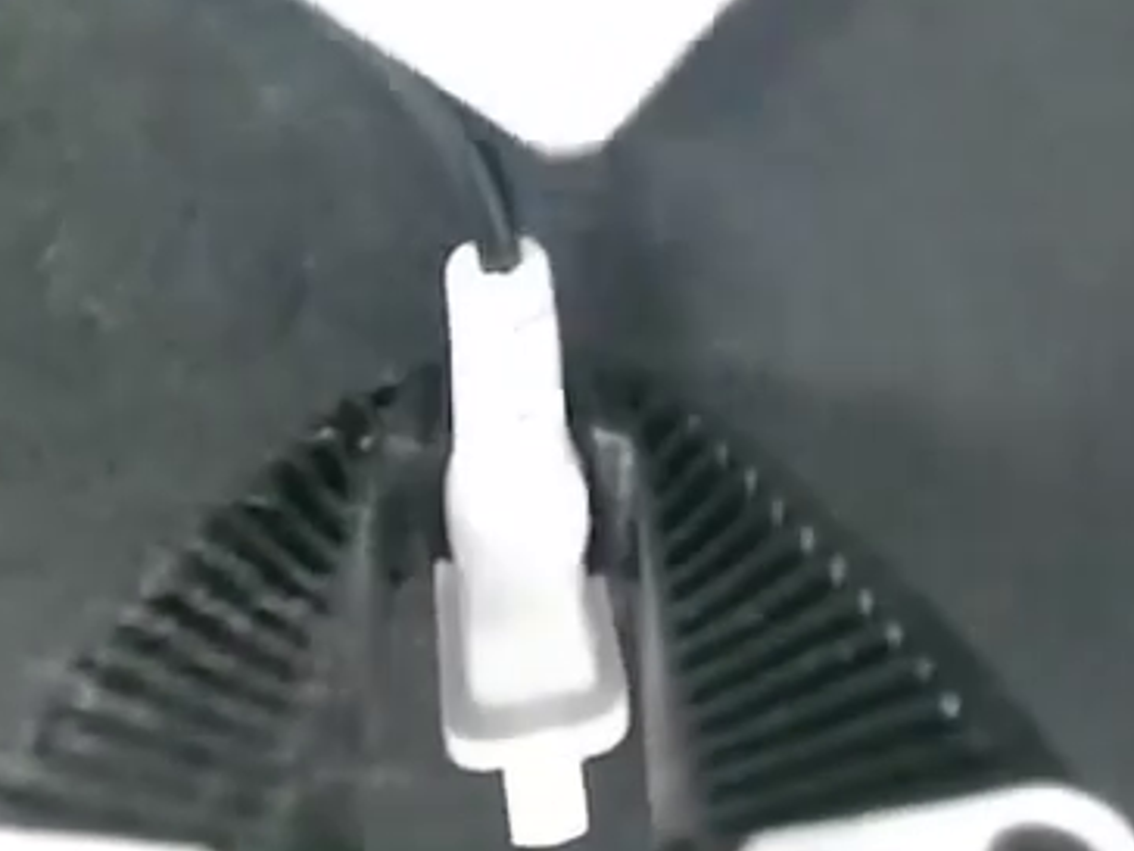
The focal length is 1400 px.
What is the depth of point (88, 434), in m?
0.127
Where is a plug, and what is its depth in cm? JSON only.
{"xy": [528, 584], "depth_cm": 12.0}
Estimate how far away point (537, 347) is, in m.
0.118
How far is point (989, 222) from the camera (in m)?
0.116
